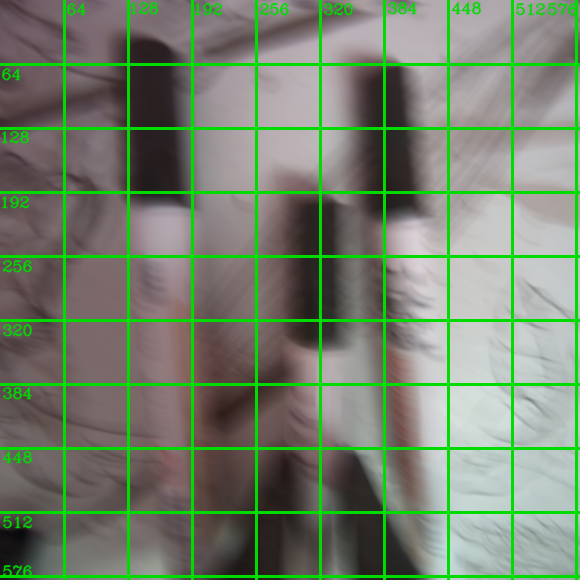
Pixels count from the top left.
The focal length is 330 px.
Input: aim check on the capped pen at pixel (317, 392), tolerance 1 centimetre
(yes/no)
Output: no
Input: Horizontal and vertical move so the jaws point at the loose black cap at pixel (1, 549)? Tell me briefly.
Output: Correction is 8.1 centimetres left and 0.8 centimetres down.
